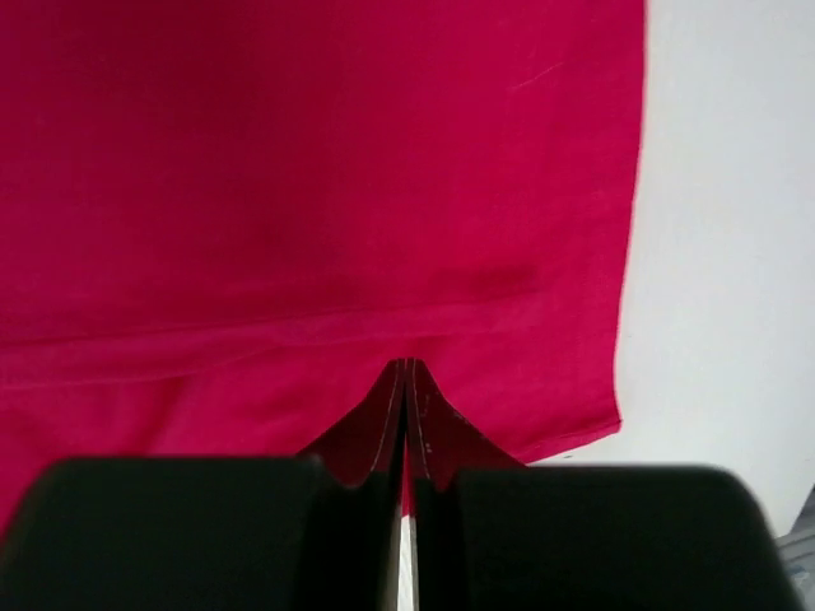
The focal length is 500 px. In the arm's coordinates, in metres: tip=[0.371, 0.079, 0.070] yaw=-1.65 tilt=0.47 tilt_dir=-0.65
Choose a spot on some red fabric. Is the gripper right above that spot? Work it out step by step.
Red fabric: pixel (264, 200)
Going straight down, the gripper lands at: (371, 298)
Error right in the image ≈ -0.034 m
Error up in the image ≈ 0.041 m
Image right, in the arm's axes = (cos(yaw), sin(yaw)) = (cos(-1.65), sin(-1.65)) = (-0.079, -0.997)
Image up, in the arm's axes = (-sin(yaw), cos(yaw)) = (0.997, -0.079)
Move = error right × image right + error up × image up = -0.034 × (-0.079, -0.997) + 0.041 × (0.997, -0.079) = (0.044, 0.031) m
Target = tip + move = (0.371, 0.079) + (0.044, 0.031) = (0.415, 0.110) m
Length of the move = √(0.044² + 0.031²) = 0.054 m
Lined up (within 0.02 m)? 0.054 ≥ 0.02, so no
